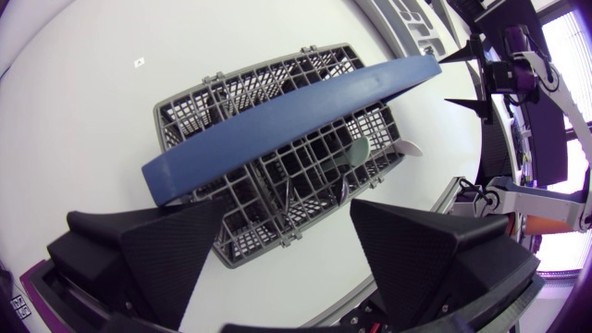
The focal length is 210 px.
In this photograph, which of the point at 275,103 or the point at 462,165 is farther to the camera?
the point at 462,165

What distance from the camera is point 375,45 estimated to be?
394 millimetres

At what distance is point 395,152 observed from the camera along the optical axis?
0.211 metres

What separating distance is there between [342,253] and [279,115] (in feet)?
0.989

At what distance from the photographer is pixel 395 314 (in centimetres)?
5.5

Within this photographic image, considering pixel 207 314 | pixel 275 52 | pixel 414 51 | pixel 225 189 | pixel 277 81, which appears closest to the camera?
pixel 225 189

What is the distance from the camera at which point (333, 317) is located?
0.248m

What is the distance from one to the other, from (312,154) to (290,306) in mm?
253

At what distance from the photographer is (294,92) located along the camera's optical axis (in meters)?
0.075

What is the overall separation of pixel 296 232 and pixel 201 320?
0.793 feet

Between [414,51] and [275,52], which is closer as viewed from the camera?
[275,52]

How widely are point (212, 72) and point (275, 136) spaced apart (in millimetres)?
265

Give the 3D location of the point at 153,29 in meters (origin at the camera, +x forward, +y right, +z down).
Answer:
(0.266, -0.235, -0.214)

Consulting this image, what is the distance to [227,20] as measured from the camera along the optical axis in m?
0.307

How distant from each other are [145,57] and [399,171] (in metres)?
0.488

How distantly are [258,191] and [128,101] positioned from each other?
25.4 cm

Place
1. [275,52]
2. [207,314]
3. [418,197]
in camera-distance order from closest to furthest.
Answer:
[207,314], [275,52], [418,197]

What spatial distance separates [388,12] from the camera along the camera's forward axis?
16.02 inches

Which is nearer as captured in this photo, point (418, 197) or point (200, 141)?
point (200, 141)

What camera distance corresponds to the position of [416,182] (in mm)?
366

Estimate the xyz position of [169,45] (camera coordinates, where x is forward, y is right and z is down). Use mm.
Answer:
(272, -192, -171)

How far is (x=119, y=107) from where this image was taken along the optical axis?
0.237 metres

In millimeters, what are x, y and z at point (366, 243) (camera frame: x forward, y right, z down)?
(88, 38, 44)
